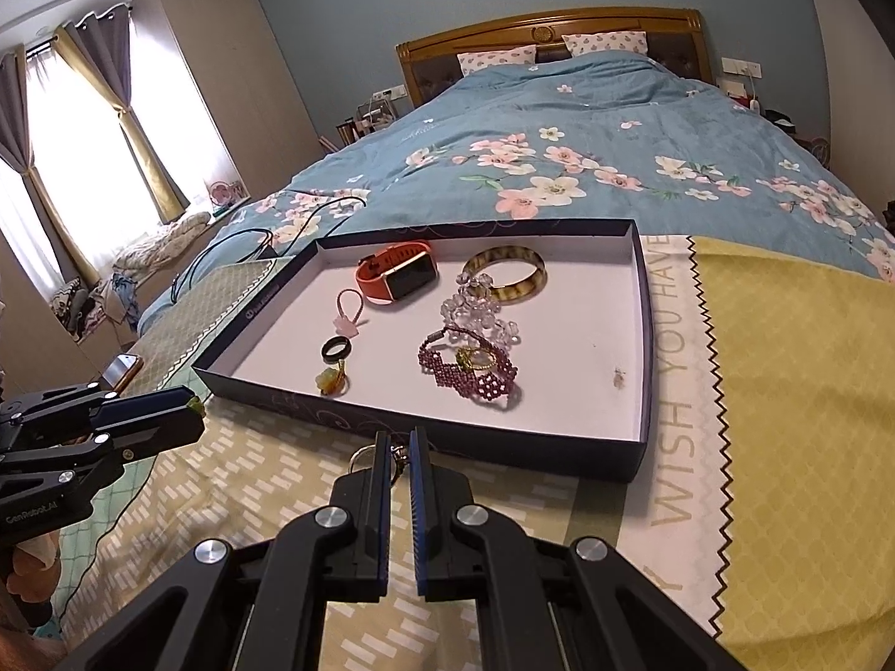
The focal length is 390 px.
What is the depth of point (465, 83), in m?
1.618
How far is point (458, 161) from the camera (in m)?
0.648
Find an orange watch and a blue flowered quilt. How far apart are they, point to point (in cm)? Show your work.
Orange watch: at (399, 269), depth ≈ 28.5 cm
Blue flowered quilt: at (605, 133), depth ≈ 73.1 cm
Offset across the image ≈ 68.8 cm
Depth offset = 73.1 - 28.5 = 44.6 cm
Total distance = √(offset across the image² + depth offset²) = √(68.8² + 44.6²) = 82.0 cm
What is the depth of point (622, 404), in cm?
16.8
